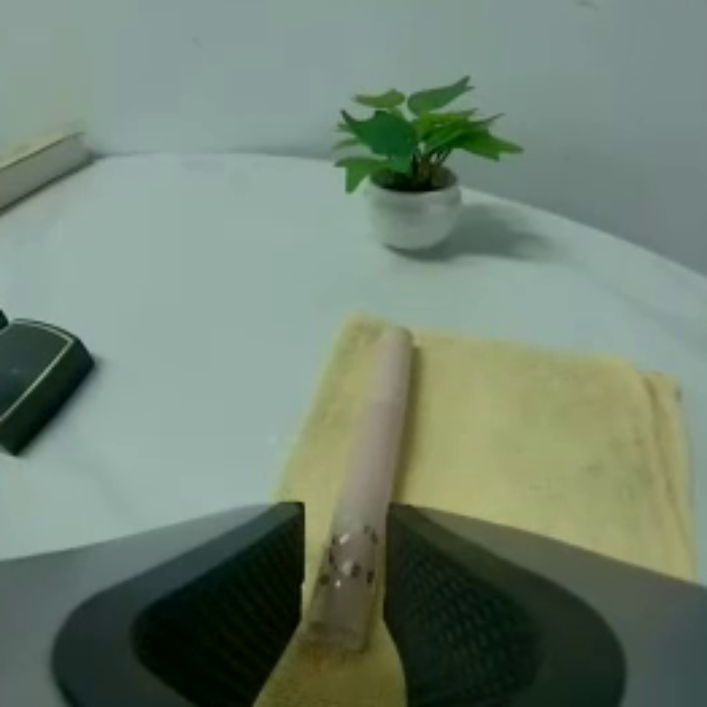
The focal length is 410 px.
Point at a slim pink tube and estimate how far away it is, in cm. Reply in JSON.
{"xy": [344, 600], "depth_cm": 10.2}
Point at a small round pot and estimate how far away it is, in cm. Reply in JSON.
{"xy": [411, 222], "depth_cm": 23.1}
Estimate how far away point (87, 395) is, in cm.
17.7
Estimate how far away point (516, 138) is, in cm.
34.9
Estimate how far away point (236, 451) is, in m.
0.153
